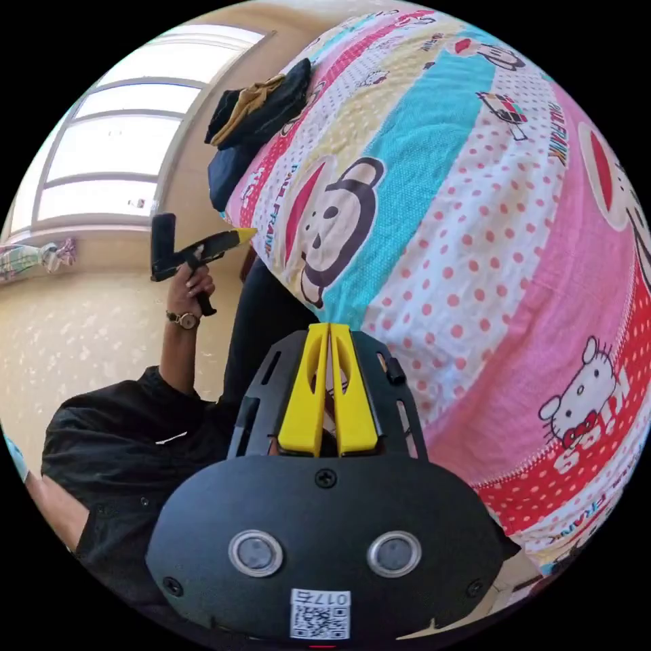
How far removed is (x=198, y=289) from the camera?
1.035ft

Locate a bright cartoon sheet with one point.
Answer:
(474,204)

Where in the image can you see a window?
[102,156]
